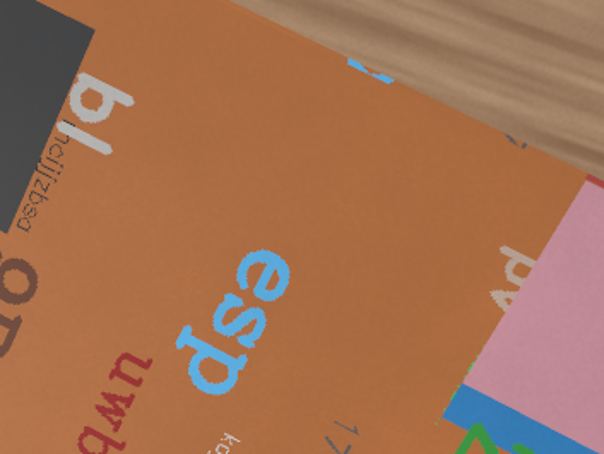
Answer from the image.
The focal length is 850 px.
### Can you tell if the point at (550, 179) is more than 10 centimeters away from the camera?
yep

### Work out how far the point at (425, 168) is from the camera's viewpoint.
14.7 centimeters

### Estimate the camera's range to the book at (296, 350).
15.1 centimeters

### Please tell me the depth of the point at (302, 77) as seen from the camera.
14.6 centimeters

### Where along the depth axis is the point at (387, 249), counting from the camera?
14.9 centimeters

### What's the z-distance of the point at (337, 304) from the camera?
15.0 centimeters

